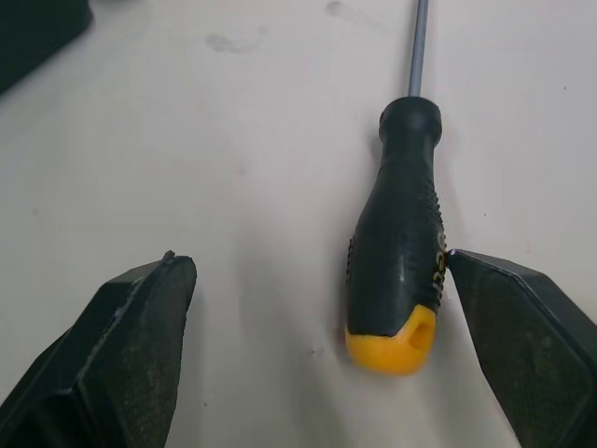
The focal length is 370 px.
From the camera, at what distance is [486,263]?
0.079 metres

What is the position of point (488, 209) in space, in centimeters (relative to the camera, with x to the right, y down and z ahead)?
(5.9, -0.5, 11.2)

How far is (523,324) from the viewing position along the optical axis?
0.220ft

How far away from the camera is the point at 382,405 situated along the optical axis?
0.296ft

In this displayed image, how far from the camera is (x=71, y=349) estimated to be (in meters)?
0.057

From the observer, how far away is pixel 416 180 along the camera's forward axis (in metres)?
0.101

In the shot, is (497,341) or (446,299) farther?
(446,299)

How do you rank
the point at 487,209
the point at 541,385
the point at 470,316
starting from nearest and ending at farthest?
the point at 541,385
the point at 470,316
the point at 487,209

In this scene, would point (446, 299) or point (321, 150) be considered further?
point (321, 150)

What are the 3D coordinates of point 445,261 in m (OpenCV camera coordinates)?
(0.038, 0.009, 0.094)

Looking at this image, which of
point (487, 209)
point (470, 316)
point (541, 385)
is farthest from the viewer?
point (487, 209)

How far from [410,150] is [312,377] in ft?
0.229

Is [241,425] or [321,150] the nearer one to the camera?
[241,425]

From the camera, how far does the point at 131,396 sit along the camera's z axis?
0.061 meters

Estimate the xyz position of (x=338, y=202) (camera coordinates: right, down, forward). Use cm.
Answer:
(1.3, -0.8, 11.8)

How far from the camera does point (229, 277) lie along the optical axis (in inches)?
4.28

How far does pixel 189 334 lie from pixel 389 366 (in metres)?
0.055

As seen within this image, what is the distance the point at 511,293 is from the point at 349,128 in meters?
0.080

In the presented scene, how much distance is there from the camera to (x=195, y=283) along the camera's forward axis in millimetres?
107

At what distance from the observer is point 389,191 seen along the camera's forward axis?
0.328 feet

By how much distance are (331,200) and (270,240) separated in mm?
24

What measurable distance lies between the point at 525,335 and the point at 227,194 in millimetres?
90

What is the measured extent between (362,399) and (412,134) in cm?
7.6
